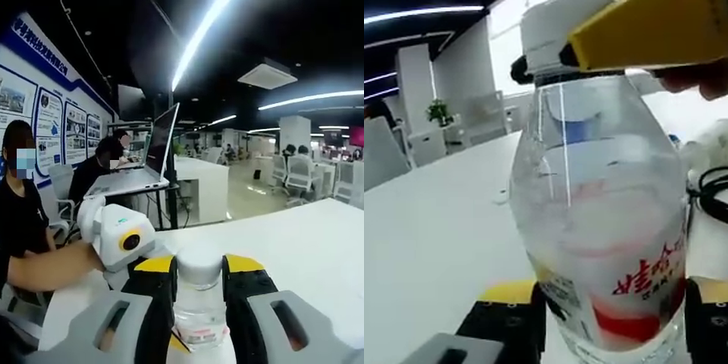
**Compared to the paper cup seen at [713, 146], how much farther from the lens is the surface at [421, 92]?
[A] 2.33 m
[B] 5.07 m**
[B]

**Camera-wise, the surface at [716, 78] or the surface at [592, 265], which is closer?
[A] the surface at [716, 78]
[B] the surface at [592, 265]**
[B]

**How far from the camera would you say the surface at [587, 353] is?
[A] 0.37 m
[B] 0.19 m
[C] 0.05 m
[D] 0.09 m**
[D]

